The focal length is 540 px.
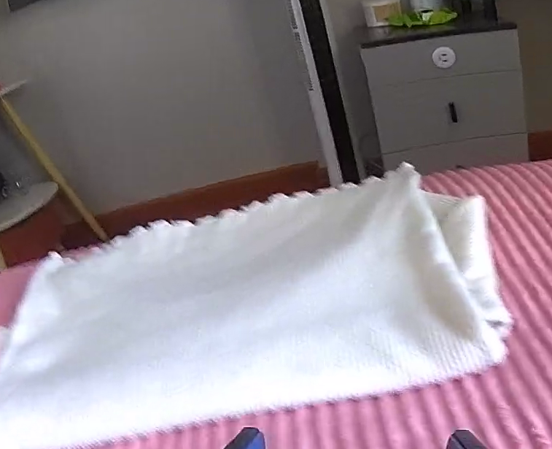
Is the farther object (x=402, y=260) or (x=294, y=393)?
(x=402, y=260)

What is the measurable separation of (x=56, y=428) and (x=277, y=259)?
22.3cm

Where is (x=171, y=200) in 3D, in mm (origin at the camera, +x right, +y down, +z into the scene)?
(-392, -96, 2042)

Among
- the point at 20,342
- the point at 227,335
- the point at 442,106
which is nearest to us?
the point at 227,335

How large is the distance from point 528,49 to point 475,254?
4.876ft

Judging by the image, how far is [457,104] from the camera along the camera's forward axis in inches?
52.27

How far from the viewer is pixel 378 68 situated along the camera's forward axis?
1316mm

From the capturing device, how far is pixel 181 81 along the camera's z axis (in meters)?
1.838

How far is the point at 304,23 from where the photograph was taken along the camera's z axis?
1448mm

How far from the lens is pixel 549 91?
5.361 ft

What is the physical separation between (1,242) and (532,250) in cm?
178.9

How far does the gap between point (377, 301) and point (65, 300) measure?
0.974 ft

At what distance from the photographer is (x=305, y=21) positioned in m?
1.443

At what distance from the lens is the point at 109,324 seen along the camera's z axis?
43.7 centimetres

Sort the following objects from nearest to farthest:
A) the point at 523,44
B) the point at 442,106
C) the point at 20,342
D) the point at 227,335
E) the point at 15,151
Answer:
the point at 227,335
the point at 20,342
the point at 442,106
the point at 523,44
the point at 15,151

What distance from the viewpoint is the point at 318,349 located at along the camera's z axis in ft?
1.126

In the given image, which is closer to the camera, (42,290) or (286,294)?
(286,294)

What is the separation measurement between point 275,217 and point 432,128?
965 mm

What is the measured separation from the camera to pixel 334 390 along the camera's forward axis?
0.307 m

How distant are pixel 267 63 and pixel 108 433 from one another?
1608 mm

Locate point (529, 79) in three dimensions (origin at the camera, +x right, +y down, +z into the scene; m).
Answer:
(0.804, -0.502, 1.626)

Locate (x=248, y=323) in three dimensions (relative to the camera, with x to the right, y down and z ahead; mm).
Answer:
(-20, 70, 389)
